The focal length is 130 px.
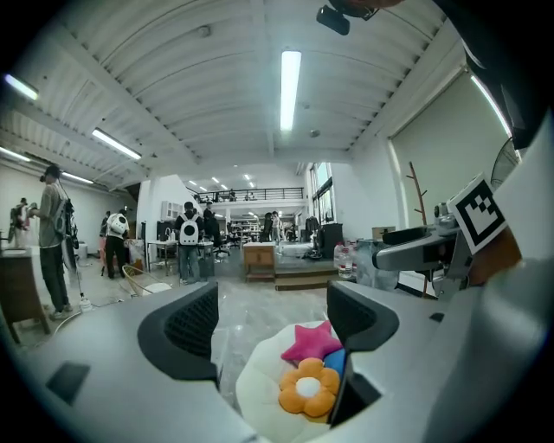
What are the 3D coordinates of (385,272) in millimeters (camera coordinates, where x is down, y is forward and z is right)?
(821, 1519, 1642)

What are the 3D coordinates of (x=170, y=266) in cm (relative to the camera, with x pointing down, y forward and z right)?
(116.1, 250.6, -245.2)

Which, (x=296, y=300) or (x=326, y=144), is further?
(x=326, y=144)

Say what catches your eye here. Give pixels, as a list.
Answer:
- flower [308, 391]

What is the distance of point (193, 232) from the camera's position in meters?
2.06

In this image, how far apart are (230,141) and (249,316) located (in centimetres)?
303.9

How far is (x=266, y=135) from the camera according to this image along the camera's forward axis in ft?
7.63

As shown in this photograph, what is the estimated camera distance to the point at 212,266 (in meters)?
2.78

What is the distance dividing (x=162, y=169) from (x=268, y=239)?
138.91 inches

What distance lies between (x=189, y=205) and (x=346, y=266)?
3230 mm

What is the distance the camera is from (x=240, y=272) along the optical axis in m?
2.75

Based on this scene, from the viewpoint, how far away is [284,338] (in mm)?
710

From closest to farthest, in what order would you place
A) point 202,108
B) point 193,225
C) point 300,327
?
point 300,327
point 202,108
point 193,225

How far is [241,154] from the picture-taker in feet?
9.45

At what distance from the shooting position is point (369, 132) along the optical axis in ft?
6.42

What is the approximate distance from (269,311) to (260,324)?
0.885 ft

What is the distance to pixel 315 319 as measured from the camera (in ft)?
4.03

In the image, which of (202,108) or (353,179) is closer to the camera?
(202,108)
